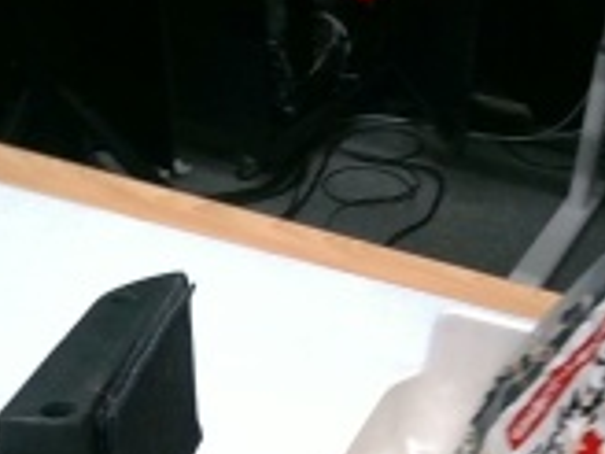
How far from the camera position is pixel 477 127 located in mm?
2113

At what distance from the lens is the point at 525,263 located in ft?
5.107

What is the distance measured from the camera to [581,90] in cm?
197.4

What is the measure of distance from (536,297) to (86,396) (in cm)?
50.2

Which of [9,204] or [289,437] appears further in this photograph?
[9,204]

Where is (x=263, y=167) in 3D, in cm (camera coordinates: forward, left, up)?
(190.4, 8.7, 13.4)

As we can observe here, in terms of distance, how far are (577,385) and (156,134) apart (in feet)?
5.135

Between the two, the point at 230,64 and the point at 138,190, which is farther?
the point at 230,64

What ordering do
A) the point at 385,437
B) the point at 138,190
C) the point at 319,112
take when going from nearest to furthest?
the point at 385,437 < the point at 138,190 < the point at 319,112

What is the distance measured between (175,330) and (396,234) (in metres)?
1.633

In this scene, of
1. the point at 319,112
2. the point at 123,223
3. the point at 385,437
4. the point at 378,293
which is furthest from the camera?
the point at 319,112

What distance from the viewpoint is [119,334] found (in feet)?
0.279

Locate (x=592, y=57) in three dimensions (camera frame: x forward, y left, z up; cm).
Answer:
(192.6, -69.6, 40.5)

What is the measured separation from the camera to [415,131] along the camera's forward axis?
6.880ft

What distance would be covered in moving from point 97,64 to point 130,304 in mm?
1732

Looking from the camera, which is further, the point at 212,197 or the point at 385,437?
the point at 212,197

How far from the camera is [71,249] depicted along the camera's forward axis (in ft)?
1.935

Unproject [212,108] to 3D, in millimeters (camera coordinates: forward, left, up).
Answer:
(1855, 200, 262)

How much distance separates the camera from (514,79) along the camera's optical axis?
2119 mm

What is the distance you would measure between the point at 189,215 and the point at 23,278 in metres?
0.142

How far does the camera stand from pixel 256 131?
1851 mm

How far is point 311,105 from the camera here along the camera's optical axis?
6.568ft

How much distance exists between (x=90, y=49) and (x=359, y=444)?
59.72 inches
